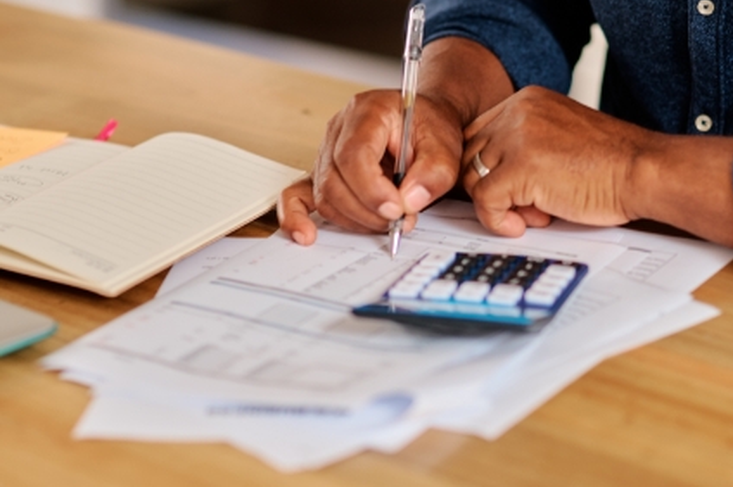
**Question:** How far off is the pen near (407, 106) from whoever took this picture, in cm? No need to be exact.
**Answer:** It's 96 cm away.

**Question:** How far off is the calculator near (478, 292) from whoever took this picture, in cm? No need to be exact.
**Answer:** It's 84 cm away.

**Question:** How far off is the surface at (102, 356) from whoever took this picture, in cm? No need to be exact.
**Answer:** It's 81 cm away.

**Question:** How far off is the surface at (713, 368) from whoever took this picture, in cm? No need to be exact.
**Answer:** It's 83 cm away.

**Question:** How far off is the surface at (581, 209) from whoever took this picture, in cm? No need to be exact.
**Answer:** It's 96 cm away.

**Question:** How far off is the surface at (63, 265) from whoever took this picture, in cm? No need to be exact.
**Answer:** It's 89 cm away.

